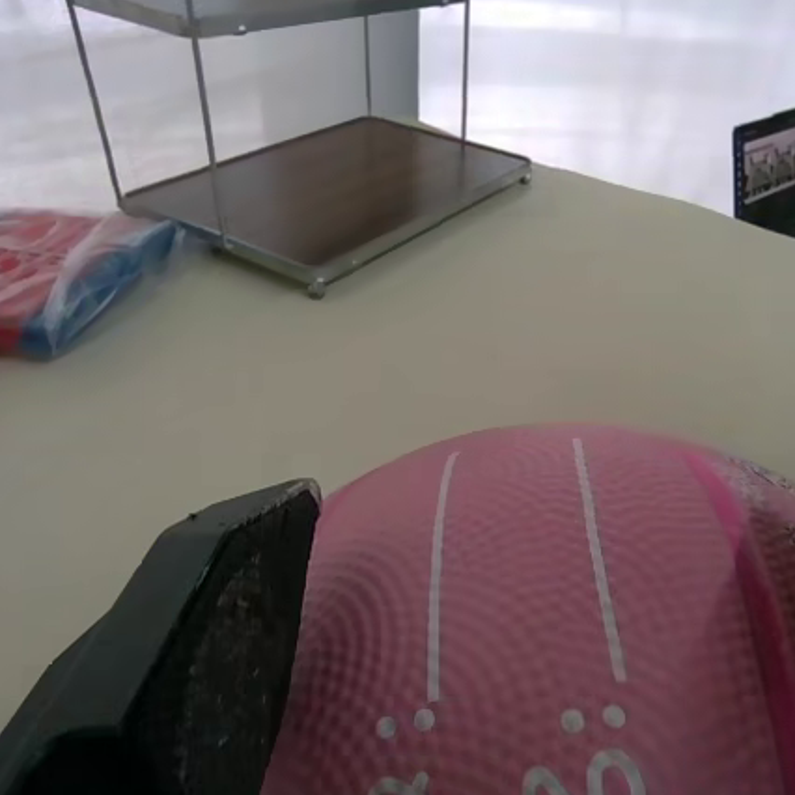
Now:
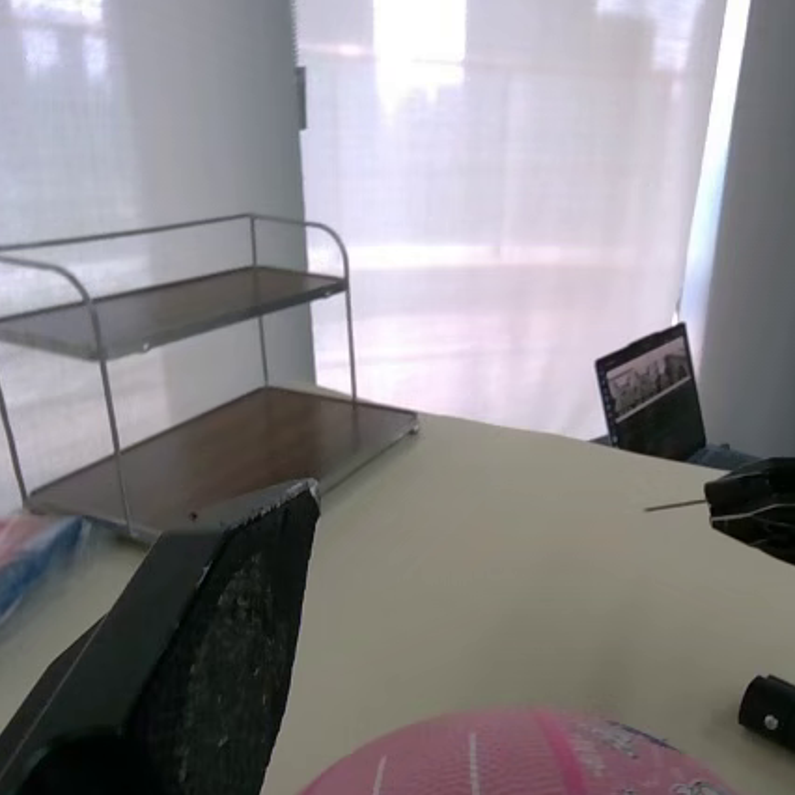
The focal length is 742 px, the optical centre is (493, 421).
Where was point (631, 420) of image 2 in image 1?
[761, 204]
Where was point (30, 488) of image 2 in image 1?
[124, 190]
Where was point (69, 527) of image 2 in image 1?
[164, 230]
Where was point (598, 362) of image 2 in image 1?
[736, 130]
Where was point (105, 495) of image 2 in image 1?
[200, 205]
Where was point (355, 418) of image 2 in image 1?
[462, 159]
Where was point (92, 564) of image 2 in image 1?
[185, 273]
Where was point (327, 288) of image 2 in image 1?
out of view
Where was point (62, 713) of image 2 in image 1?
on the gripper
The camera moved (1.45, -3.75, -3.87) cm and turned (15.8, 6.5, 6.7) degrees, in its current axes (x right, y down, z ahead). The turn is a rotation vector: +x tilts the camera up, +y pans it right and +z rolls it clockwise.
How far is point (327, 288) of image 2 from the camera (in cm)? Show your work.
In image 1: out of view, so can't triangulate
Depth ≈ 70.1 cm
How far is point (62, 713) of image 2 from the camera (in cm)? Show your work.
In image 1: it moves with the camera, so can't triangulate
Depth ≈ 5.7 cm
